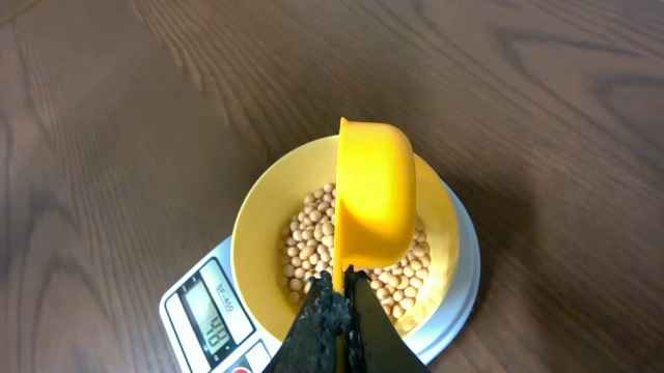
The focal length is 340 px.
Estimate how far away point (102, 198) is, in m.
0.347
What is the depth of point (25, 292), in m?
0.316
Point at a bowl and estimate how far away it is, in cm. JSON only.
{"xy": [303, 171], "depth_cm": 21.2}
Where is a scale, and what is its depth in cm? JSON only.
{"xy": [222, 342], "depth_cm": 22.7}
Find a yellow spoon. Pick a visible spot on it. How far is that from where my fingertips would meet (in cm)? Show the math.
Where the fingertips would meet: at (328, 308), depth: about 9.5 cm
Yellow spoon: at (375, 228), depth: about 10.6 cm
Forward = object depth - fingertip depth = 10.6 - 9.5 = 1.1 cm
Right of the fingertips: about 1.5 cm
Down from the fingertips: about -2.1 cm
Straight-line distance = sqrt(forward^2 + right^2 + down^2) = sqrt(1.1^2 + 1.5^2 + (-2.1)^2) = 2.8 cm
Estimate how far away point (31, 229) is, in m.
0.353
